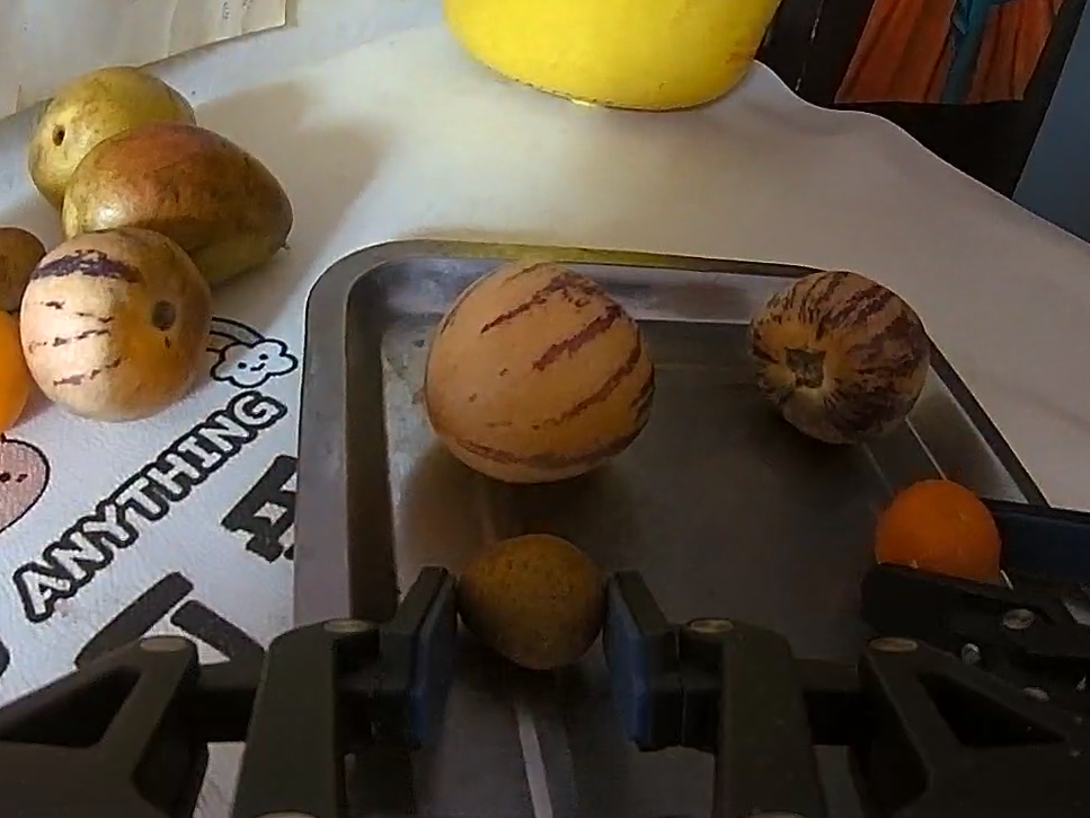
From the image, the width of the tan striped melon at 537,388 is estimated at 50 mm.
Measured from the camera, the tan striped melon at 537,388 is 177 mm away.
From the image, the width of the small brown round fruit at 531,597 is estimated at 28 mm.
